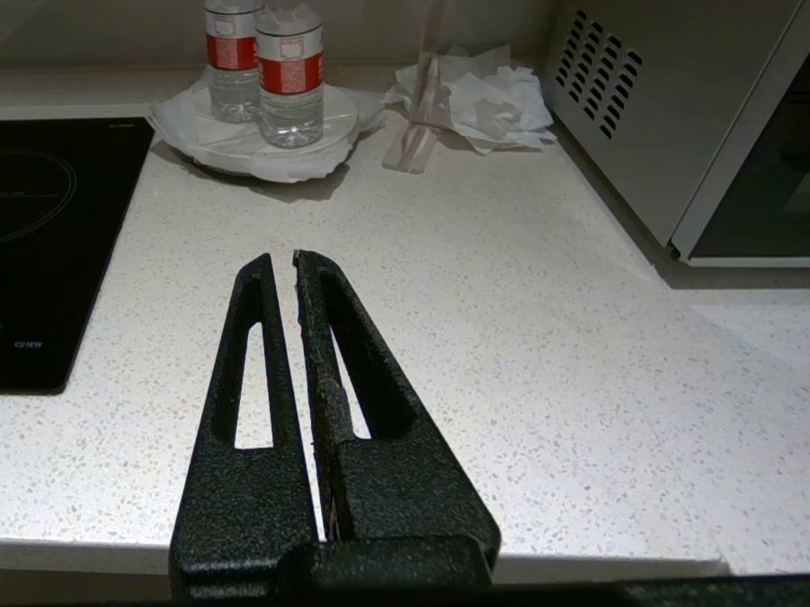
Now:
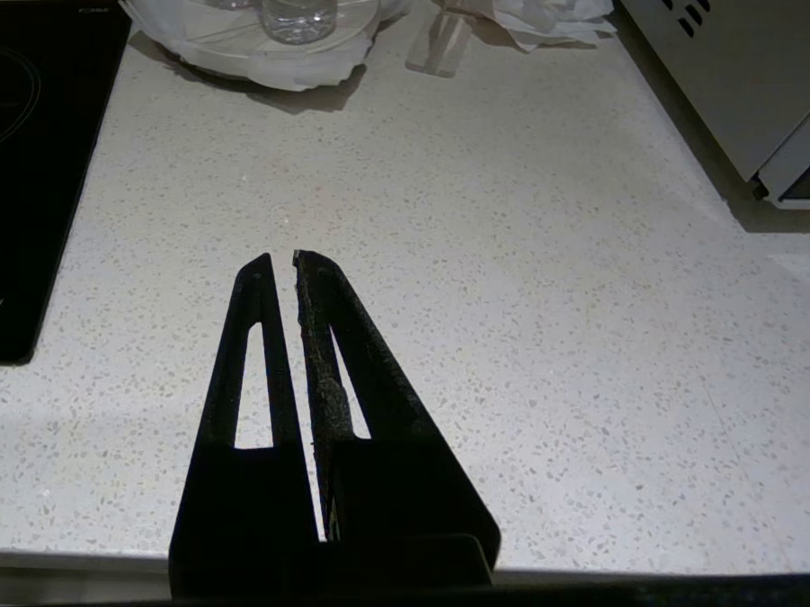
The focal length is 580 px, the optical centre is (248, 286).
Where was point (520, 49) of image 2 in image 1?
[478, 153]
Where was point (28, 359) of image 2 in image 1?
[61, 390]
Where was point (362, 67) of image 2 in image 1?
[345, 166]
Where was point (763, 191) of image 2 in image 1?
[677, 254]
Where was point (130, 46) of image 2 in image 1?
[152, 152]
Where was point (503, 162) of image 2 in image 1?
[465, 237]
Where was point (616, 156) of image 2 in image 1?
[560, 232]
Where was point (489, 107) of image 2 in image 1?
[452, 196]
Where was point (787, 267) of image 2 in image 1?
[706, 315]
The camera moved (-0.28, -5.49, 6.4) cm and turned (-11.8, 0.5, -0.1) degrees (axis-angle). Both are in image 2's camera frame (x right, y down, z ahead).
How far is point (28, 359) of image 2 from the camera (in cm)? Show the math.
In image 1: (61, 390)
Lens distortion: small
With the camera's turn undone = (61, 390) rotated by (11.8, -0.5, 0.1) degrees = (58, 269)
Disparity in y = 269 - 359 = -90 px
Pixels from centre = 269 - 286 = -17 px
Depth = (focal length * move down - pixels from centre * move ahead) / disparity = (580 * (-5.49) - (-17) * 6.4) / (-90) = (-3184.2 - (-108.8)) / (-90) = -3075.4 / (-90) = 34.2 cm
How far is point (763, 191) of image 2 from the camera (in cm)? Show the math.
In image 1: (677, 254)
Lens distortion: small
With the camera's turn undone = (677, 254) rotated by (11.8, -0.5, 0.1) degrees = (683, 132)
Disparity in x = 683 - 763 = -80 px
Pixels from centre = 683 - 248 = 435 px
Depth = (focal length * move right - pixels from centre * move ahead) / disparity = (580 * (-0.28) - 435 * 6.4) / (-80) = (-162.4 - 2784) / (-80) = -2946.4 / (-80) = 36.8 cm
